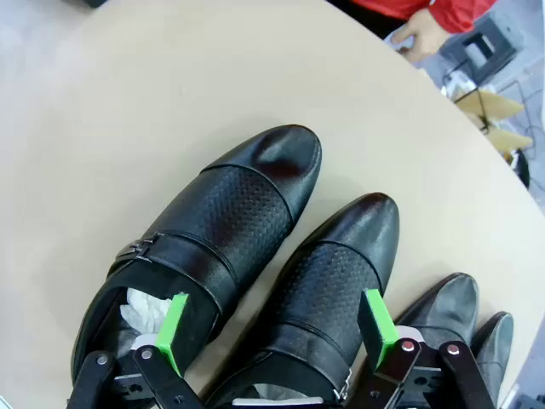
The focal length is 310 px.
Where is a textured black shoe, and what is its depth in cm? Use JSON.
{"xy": [213, 240], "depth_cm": 18.9}
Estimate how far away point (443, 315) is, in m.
0.241
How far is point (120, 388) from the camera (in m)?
0.082
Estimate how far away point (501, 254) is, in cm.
30.4
